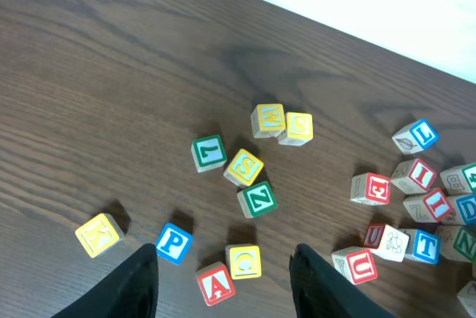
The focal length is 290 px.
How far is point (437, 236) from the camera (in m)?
0.315
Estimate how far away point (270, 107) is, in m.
0.319
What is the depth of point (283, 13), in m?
0.387
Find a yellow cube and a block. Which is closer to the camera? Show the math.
Yellow cube: at (242, 170), depth ≈ 30.0 cm
Block: at (100, 233), depth ≈ 26.5 cm
Compare the depths: 26.5 < 30.0
Answer: block
